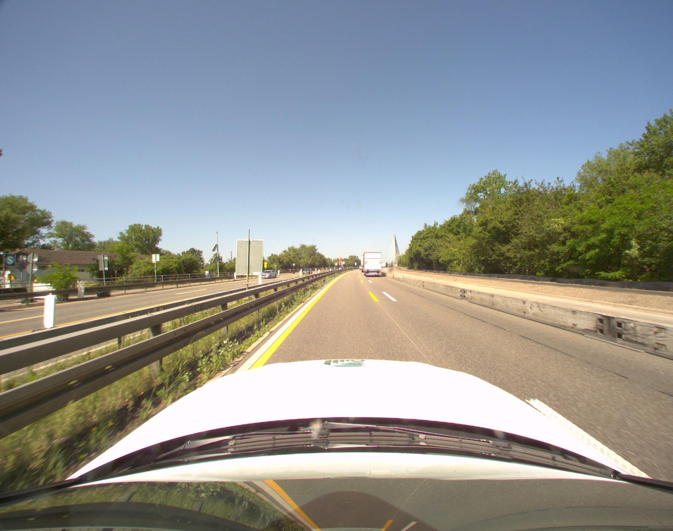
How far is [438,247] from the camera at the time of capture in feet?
139

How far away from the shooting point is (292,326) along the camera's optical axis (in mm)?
6266

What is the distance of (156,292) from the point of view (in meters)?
21.2

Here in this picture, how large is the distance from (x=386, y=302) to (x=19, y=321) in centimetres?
1455

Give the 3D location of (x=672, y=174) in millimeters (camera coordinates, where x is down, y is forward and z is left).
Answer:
(-7175, 20328, -26754)

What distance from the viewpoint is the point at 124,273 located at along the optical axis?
29033 millimetres

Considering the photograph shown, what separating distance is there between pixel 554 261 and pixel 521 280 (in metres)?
3.88

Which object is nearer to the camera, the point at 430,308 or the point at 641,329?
the point at 641,329

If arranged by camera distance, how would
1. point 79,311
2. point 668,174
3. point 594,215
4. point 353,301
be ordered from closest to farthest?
1. point 353,301
2. point 79,311
3. point 594,215
4. point 668,174

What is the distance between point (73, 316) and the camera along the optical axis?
10.8 m

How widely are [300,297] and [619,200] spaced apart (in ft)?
63.5

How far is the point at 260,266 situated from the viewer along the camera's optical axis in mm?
11559

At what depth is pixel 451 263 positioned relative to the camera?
39.5m

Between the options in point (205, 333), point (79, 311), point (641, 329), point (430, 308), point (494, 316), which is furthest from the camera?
point (79, 311)

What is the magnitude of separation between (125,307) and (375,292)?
519 inches

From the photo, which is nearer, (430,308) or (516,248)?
(430,308)

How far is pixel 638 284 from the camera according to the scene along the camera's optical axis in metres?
12.9

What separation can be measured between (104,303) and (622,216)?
97.8 feet

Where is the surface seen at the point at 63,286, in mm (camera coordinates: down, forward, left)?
(1376, 15773, 17404)

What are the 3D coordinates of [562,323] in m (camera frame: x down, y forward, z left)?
(1.36, 5.79, -5.10)

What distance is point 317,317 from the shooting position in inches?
291

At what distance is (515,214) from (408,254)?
45898mm
